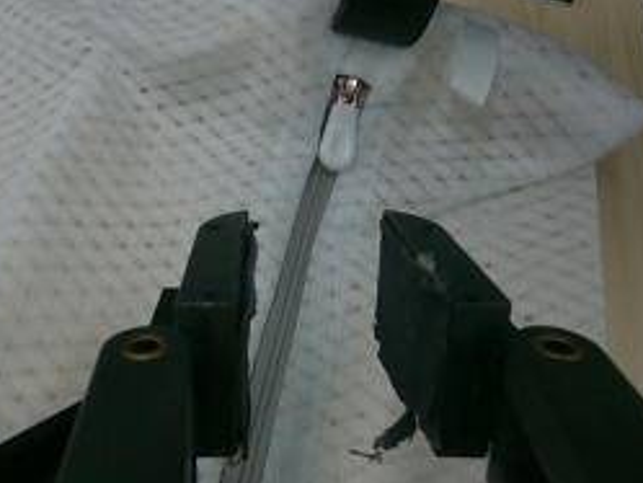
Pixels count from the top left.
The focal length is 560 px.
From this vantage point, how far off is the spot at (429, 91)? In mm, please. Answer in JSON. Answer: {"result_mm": 185}
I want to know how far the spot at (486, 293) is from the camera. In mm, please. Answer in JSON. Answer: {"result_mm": 79}
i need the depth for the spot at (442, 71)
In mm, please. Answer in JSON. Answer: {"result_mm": 183}
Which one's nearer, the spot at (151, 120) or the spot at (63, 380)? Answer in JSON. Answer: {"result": "spot at (63, 380)"}
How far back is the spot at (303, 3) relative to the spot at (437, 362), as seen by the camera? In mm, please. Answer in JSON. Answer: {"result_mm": 94}
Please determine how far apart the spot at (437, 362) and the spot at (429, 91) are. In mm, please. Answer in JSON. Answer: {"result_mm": 125}
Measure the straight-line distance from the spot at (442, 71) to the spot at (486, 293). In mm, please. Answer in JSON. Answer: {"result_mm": 122}
